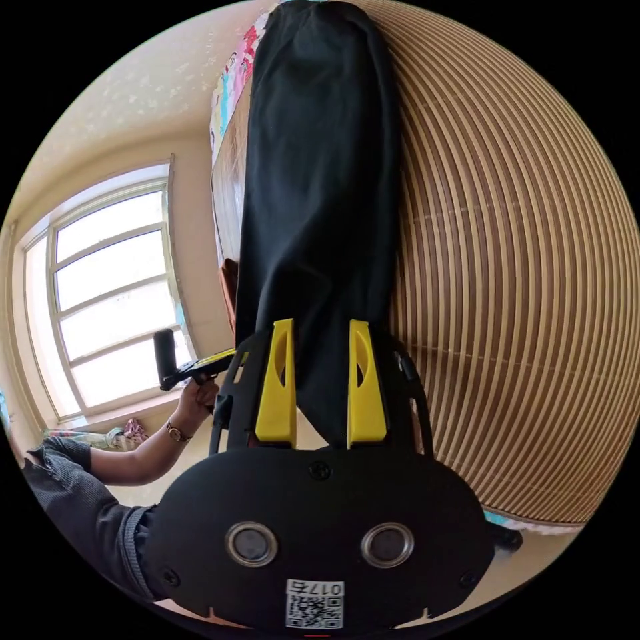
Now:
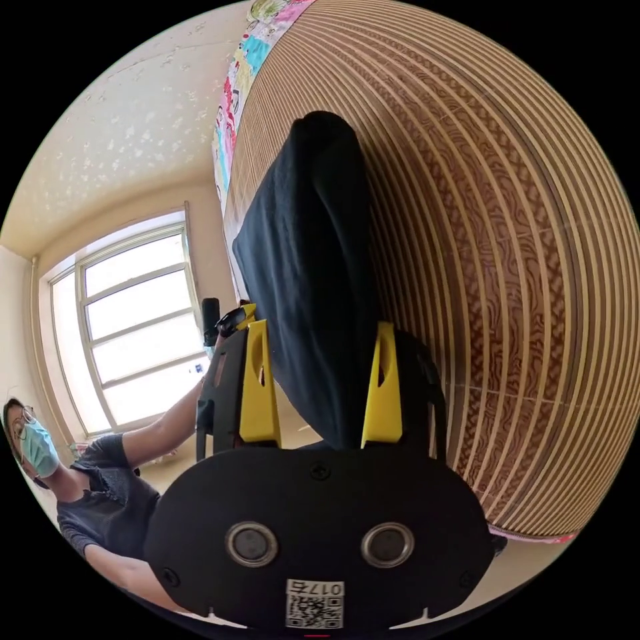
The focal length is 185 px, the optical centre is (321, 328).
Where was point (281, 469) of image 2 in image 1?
on the gripper
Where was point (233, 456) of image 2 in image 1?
on the gripper
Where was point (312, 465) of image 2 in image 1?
on the gripper
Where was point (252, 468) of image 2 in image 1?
on the gripper
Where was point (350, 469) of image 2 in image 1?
on the gripper
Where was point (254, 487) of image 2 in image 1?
on the gripper
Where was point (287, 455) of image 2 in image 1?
on the gripper
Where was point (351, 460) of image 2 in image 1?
on the gripper
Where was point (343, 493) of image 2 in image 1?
on the gripper
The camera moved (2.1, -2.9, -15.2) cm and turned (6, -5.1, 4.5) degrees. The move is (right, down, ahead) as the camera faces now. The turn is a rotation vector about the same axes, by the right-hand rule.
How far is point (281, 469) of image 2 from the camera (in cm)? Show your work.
Same point in image 1: it moves with the camera, so can't triangulate
Estimated depth ~ 4.4 cm
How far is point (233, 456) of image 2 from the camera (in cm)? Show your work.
Same point in image 1: it moves with the camera, so can't triangulate
Estimated depth ~ 4.6 cm
